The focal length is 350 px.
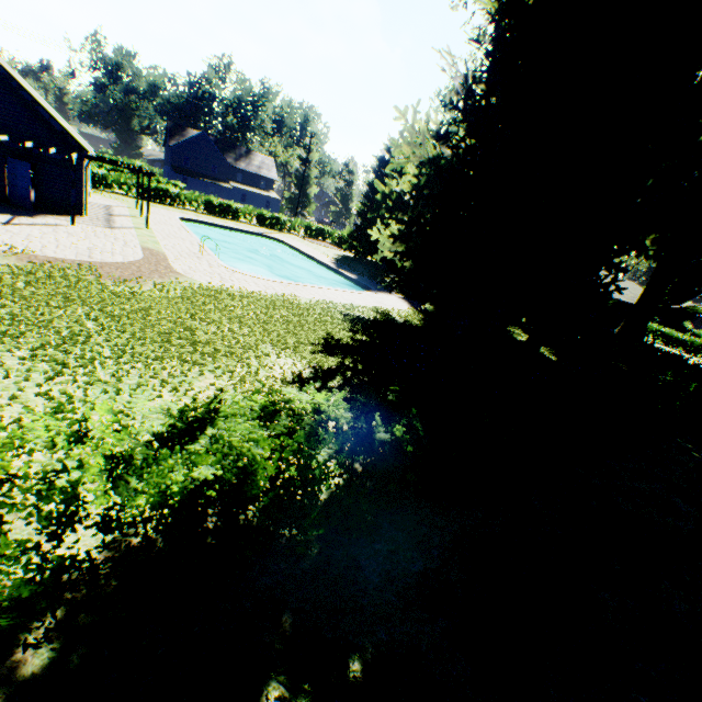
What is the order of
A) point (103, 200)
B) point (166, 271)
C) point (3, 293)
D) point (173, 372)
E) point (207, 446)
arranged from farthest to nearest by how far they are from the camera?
point (103, 200) > point (166, 271) > point (3, 293) > point (173, 372) > point (207, 446)

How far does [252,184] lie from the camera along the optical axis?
243ft

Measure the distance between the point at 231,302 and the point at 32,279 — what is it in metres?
5.49

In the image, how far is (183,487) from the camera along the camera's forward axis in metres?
3.00

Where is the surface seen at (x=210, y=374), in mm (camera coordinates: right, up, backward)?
(-3154, -528, -7855)

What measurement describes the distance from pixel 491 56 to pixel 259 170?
7219 centimetres

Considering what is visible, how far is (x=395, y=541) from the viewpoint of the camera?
16.4 feet

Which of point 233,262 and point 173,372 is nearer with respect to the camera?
point 173,372

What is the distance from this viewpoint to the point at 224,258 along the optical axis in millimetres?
34844

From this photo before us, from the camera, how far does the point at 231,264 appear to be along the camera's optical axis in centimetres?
3209

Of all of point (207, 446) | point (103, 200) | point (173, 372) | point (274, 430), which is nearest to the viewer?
point (207, 446)

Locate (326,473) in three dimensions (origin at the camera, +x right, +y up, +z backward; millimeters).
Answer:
(-279, -1381, -3963)

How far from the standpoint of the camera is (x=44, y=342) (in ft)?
23.5

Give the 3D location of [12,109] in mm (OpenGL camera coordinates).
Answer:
(-16223, 11596, -16828)

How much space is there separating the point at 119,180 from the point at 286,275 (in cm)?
1906

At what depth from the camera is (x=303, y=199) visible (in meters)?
69.8

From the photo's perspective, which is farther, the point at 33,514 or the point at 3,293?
the point at 3,293

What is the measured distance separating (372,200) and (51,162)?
26094 millimetres

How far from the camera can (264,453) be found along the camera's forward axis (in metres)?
3.47

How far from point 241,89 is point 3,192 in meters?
80.5

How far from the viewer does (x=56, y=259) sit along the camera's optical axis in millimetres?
12164

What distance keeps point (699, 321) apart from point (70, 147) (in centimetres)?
11132

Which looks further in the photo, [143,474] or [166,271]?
[166,271]
